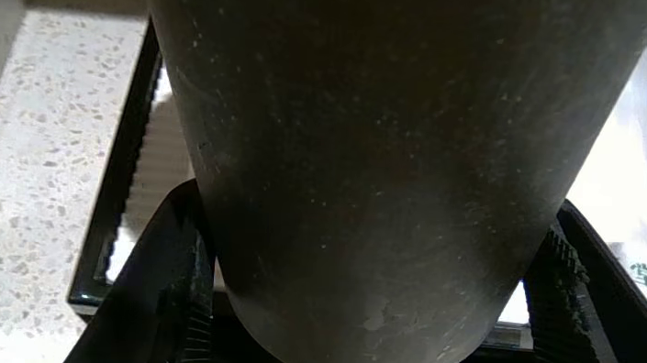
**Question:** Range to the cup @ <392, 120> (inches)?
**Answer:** Somewhere near 2.6 in.

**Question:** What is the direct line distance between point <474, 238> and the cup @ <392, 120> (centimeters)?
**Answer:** Around 2.8 cm.

